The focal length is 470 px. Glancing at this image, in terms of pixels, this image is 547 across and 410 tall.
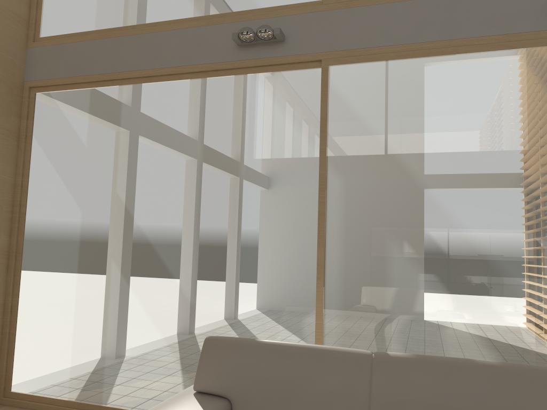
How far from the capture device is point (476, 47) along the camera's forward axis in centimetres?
300

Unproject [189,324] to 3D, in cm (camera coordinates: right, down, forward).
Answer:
(-61, 87, 343)

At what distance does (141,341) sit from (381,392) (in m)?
2.04

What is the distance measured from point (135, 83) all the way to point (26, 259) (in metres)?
1.72

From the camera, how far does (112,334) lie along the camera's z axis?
11.9 feet

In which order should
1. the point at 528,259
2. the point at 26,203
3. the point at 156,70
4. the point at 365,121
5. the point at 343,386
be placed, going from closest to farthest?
the point at 343,386, the point at 528,259, the point at 365,121, the point at 156,70, the point at 26,203

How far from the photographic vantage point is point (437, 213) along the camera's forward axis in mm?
2971

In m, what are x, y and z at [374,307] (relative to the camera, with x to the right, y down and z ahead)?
(0.65, 0.66, 3.03)

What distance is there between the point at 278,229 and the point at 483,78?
1643 mm

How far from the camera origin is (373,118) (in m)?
3.16

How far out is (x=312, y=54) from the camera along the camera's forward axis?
3.33 metres

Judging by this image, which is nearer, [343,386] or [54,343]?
[343,386]

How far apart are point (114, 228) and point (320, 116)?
1.82 meters

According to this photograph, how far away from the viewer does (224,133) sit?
351 cm

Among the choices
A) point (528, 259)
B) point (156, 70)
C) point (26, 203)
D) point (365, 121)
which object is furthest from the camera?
point (26, 203)

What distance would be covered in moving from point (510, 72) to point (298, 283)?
1.90m

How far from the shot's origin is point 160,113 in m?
3.69

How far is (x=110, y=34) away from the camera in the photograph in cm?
388

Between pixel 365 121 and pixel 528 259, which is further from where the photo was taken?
pixel 365 121

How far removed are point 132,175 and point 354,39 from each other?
195 centimetres

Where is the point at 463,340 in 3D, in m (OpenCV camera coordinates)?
(1.15, 0.82, 2.85)

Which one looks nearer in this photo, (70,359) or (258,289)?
(258,289)

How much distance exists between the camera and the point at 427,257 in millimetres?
2964
